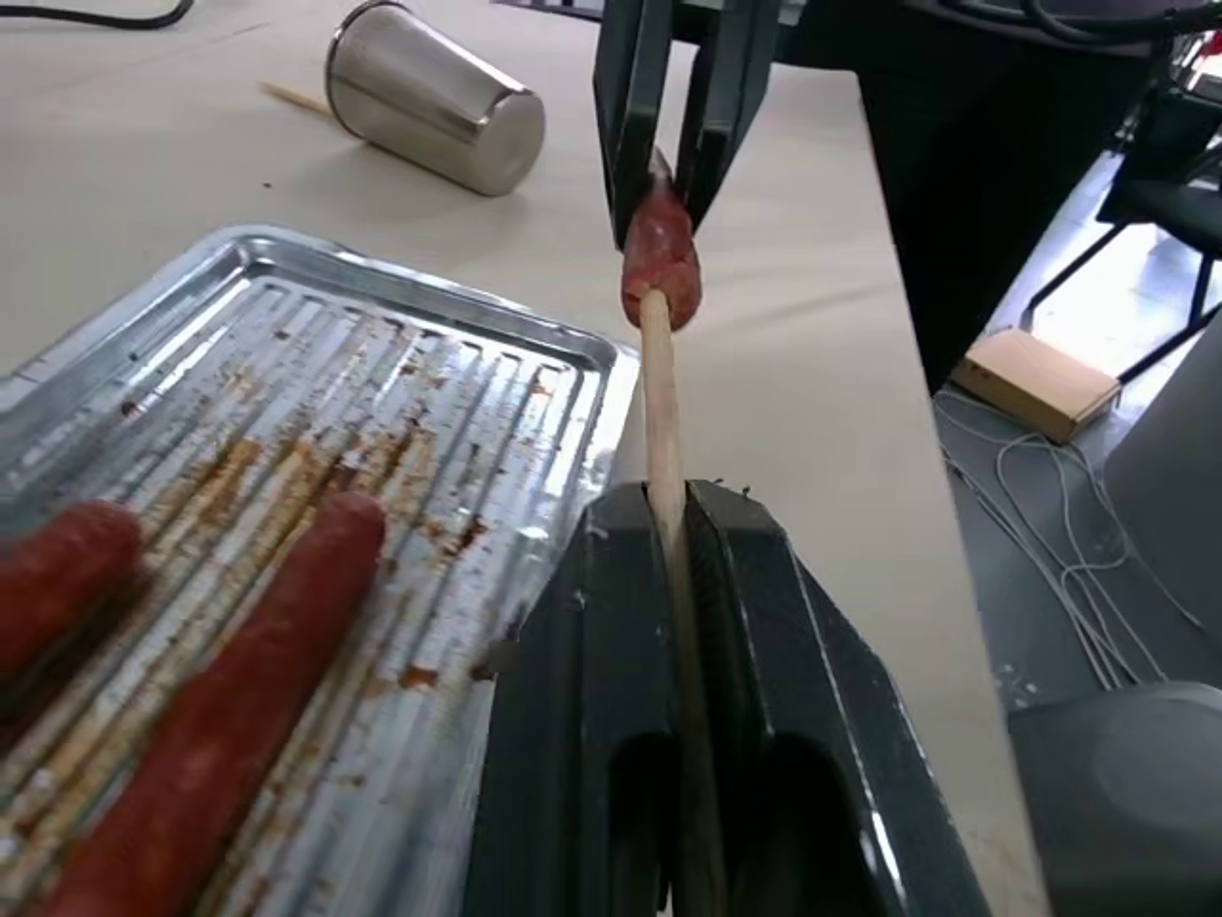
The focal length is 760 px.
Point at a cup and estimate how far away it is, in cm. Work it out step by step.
Location: (426, 123)
Edges: (333, 40), (530, 171)
Span in the image = sqrt((530 - 333)^2 + (171 - 40)^2) = 237 px
Real span ≈ 10.7 cm
Depth = focal length * real span / span in the image = 760 * 10.7 / 237 = 34.3 cm
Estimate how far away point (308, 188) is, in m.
0.32
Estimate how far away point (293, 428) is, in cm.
20.0
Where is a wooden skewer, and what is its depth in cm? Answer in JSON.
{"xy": [661, 411], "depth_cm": 10.7}
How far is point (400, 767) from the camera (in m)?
0.14
